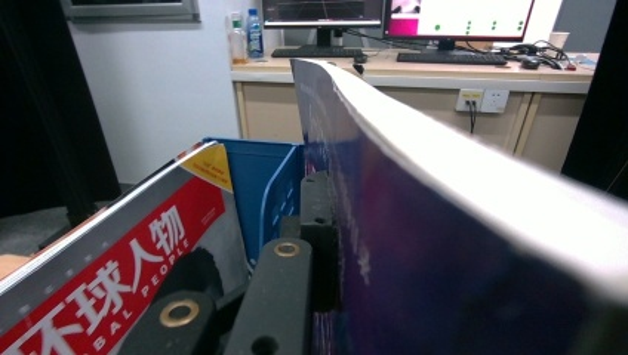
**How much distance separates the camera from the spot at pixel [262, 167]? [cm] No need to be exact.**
It's roughly 28 cm from the lens.

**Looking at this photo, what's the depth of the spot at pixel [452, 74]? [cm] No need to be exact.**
122 cm from the camera.

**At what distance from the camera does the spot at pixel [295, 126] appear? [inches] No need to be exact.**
Looks like 57 in.

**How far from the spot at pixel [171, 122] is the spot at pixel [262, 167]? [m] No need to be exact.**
About 1.44 m.

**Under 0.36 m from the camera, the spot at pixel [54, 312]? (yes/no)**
Yes

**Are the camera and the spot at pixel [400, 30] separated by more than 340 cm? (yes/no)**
No

